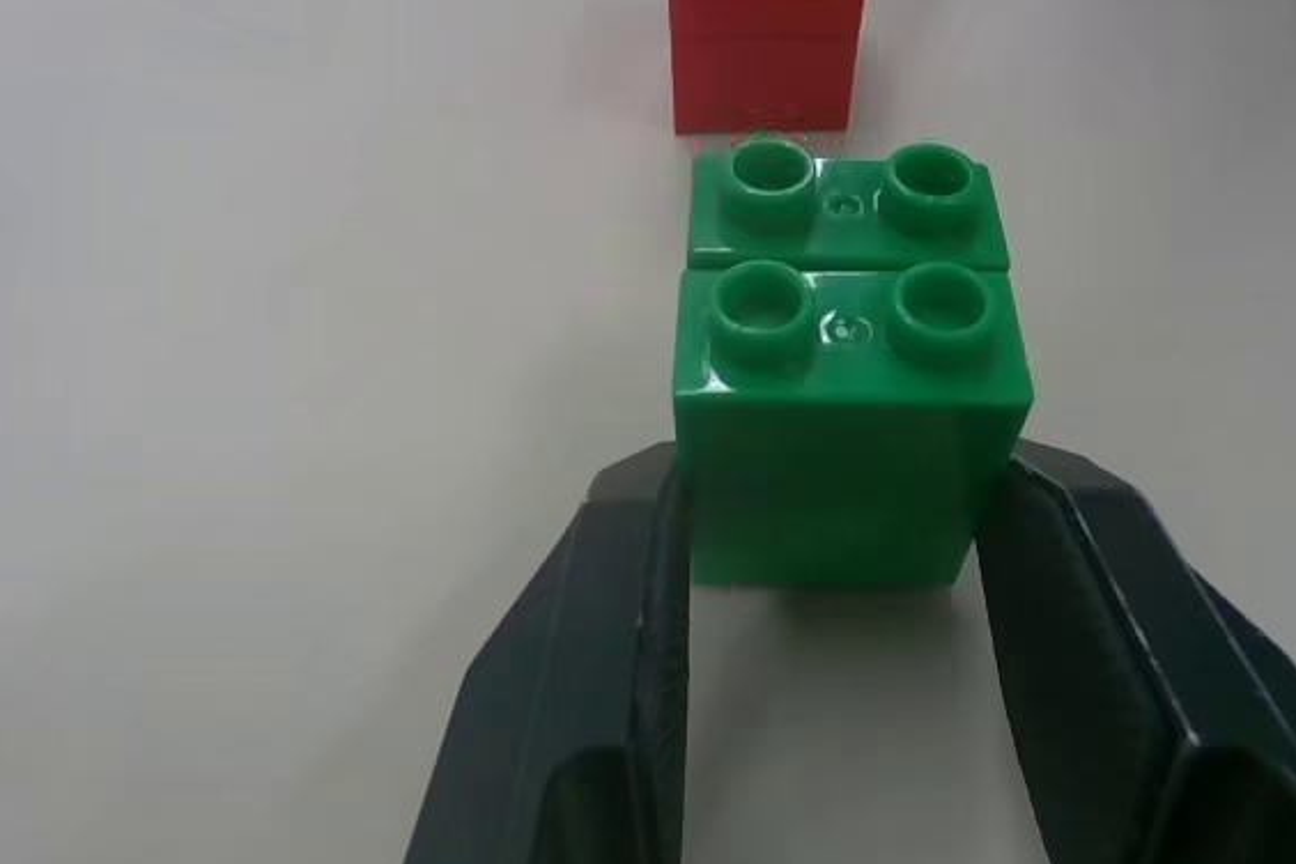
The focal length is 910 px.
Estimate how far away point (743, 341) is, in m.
0.080
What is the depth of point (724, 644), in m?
0.095
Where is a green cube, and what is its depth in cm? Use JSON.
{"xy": [851, 403], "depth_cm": 8.0}
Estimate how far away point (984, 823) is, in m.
0.083
